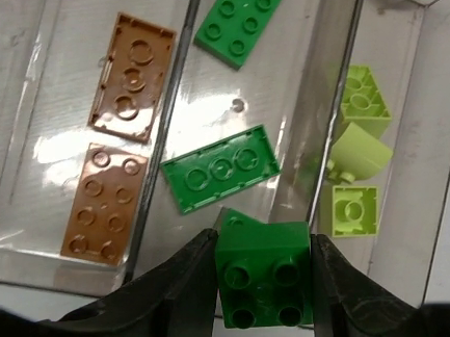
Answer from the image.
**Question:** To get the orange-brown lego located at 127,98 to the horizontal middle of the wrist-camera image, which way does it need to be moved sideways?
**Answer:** right

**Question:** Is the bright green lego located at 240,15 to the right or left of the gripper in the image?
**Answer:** left

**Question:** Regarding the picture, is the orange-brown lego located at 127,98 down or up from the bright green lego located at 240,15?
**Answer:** down

